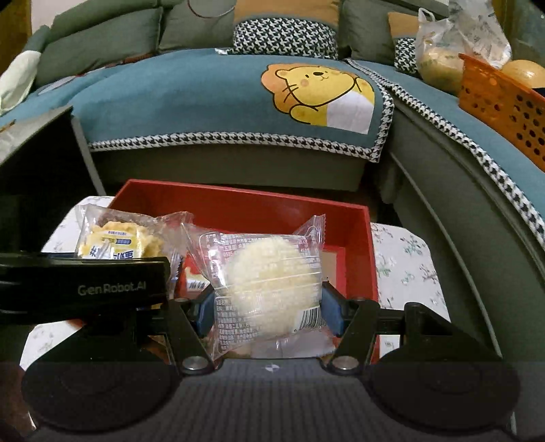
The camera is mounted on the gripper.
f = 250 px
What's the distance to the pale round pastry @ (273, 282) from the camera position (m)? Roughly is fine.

0.13m

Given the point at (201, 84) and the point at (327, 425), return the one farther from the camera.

the point at (201, 84)

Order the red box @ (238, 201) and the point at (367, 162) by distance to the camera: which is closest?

the red box @ (238, 201)

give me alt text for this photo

a black gripper holds a plastic-wrapped round food item over a red box, with a cushioned bench behind it.

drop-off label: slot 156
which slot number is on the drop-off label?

slot 156

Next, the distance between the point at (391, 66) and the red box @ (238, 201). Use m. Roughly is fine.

0.81m

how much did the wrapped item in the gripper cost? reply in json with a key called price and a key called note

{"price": null, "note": "can't tell the price from the photo"}

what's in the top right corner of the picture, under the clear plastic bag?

an orange basket

